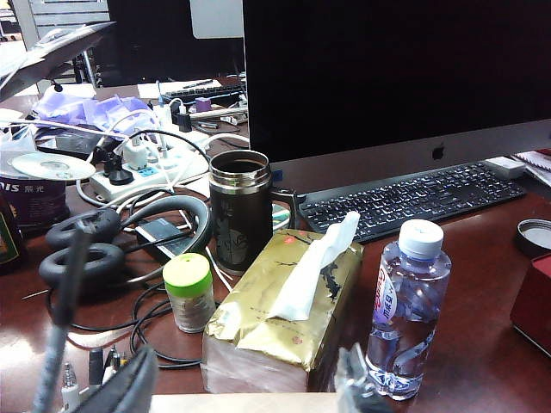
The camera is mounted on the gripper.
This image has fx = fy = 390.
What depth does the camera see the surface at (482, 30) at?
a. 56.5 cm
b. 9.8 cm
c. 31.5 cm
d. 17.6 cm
a.
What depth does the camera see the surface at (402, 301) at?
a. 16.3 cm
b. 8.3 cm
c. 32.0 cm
c.
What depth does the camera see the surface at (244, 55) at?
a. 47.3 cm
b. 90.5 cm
a.
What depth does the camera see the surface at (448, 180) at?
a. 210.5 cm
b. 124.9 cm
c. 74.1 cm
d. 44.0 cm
c.
